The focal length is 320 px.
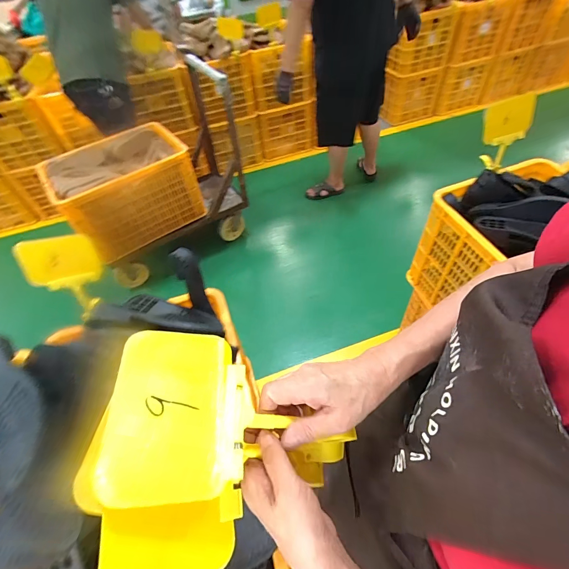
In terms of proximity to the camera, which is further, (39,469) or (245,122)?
(245,122)

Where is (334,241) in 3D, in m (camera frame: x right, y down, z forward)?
(0.309, -0.265, 1.943)

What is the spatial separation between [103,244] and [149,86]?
1027 millimetres

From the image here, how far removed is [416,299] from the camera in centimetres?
118.4

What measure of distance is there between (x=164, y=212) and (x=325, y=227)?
0.938m

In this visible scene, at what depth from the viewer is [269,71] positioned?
2031 millimetres

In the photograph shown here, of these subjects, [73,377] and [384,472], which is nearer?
[384,472]

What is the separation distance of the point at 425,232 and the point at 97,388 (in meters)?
0.965

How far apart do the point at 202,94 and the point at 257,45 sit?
1.761ft

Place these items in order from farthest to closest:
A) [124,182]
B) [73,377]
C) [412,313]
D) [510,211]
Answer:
[124,182] → [412,313] → [510,211] → [73,377]

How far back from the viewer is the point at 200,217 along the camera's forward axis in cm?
171.2

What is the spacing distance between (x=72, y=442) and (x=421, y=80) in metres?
2.820

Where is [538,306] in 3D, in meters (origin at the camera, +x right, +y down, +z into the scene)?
(0.166, 0.014, 0.206)

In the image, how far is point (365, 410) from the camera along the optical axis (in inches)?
11.48

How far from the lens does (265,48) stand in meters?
1.968

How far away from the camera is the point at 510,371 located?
181mm

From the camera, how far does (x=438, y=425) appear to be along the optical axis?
0.797 ft

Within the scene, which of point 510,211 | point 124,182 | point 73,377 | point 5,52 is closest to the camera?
point 73,377

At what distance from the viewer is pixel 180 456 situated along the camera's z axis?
0.247 m

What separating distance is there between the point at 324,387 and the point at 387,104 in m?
2.605

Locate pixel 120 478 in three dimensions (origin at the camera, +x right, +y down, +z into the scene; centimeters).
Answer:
(-11.6, 13.8, 22.4)

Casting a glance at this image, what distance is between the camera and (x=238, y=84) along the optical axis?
1.911 meters

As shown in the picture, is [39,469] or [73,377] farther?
[73,377]
